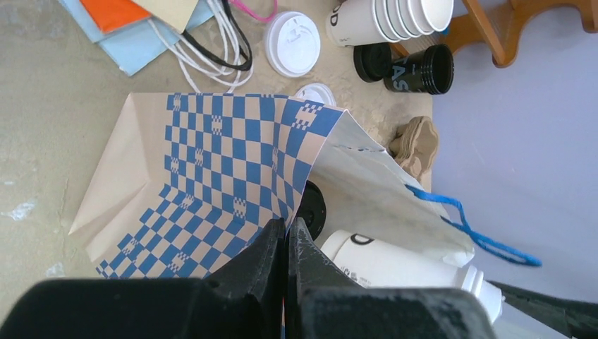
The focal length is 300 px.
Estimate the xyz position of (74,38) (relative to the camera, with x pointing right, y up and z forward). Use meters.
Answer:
(-0.226, 0.132, 0.296)

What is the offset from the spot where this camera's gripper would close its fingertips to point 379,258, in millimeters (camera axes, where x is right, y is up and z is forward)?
(66, -42, 86)

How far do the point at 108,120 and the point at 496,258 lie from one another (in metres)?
0.850

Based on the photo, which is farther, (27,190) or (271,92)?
(271,92)

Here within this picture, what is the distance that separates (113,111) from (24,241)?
0.494ft

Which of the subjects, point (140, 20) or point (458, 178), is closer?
point (140, 20)

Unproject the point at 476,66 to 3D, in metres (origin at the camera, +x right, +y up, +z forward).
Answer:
(0.408, 0.251, 0.709)

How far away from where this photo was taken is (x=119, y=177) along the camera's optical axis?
32.5cm

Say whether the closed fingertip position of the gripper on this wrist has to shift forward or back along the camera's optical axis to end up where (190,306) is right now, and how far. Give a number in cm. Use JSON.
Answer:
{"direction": "back", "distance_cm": 11.7}

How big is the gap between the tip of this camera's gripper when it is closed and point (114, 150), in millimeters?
263

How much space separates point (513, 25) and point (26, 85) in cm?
80.4

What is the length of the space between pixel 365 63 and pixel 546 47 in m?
0.387

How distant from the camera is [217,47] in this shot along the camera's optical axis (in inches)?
15.29

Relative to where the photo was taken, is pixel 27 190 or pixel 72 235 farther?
pixel 72 235

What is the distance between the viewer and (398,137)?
0.670 m

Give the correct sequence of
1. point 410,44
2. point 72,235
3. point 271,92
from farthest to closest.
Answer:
point 410,44, point 271,92, point 72,235

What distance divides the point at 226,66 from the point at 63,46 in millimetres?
160

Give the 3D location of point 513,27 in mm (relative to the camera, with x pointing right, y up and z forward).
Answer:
(434, 300, 620)

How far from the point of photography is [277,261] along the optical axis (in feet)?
0.320

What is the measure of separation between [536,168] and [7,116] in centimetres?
86.2

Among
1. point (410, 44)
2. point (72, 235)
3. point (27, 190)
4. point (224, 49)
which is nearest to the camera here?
point (27, 190)

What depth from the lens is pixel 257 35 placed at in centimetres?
42.3

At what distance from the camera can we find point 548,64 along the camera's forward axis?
60.7 centimetres

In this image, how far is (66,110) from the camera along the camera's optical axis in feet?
0.978

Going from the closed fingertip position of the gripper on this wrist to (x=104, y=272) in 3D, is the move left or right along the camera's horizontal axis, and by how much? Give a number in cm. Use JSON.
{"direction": "left", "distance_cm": 19.6}

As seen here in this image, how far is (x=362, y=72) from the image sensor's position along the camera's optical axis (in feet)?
1.826

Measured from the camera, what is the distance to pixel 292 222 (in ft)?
0.447
